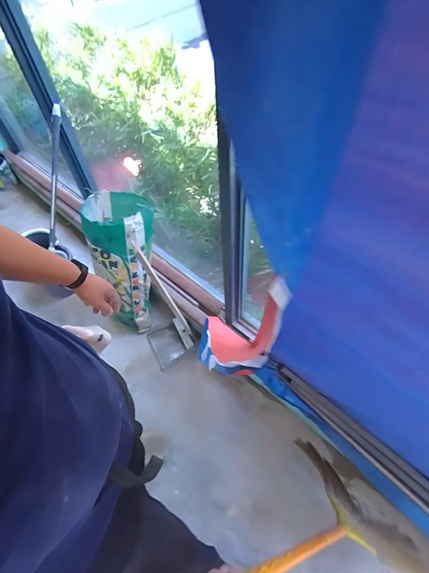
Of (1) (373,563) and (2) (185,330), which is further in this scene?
(2) (185,330)

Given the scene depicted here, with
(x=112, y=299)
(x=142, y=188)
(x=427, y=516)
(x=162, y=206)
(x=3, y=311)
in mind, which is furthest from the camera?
(x=142, y=188)

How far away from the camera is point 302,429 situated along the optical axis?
1.222 meters

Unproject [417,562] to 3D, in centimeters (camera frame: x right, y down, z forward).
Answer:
(56.6, 76.7, 83.2)

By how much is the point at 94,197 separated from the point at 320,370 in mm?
1136

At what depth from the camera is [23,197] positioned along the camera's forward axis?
2265mm

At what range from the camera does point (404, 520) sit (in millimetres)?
1054

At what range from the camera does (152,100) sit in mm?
2088

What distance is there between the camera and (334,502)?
87.3 cm

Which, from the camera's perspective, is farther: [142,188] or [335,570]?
[142,188]

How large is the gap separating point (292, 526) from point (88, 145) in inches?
109.12

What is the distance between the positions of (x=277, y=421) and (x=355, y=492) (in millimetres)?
355

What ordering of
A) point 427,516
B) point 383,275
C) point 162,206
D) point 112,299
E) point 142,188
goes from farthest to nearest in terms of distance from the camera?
point 142,188 → point 162,206 → point 427,516 → point 112,299 → point 383,275

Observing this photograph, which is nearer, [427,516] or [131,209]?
[427,516]

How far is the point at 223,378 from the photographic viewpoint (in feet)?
4.623

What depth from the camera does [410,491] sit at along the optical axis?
100.4cm

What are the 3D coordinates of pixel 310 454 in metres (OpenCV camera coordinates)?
(0.353, 0.615, 1.097)

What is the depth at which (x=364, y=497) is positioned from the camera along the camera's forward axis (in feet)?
3.603

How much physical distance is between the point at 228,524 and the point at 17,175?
2.635m

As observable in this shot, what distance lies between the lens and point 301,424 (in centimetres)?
123.5

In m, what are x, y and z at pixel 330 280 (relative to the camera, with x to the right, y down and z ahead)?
(0.298, -0.017, 0.767)

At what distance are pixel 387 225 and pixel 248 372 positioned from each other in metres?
0.858

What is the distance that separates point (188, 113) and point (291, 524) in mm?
2178
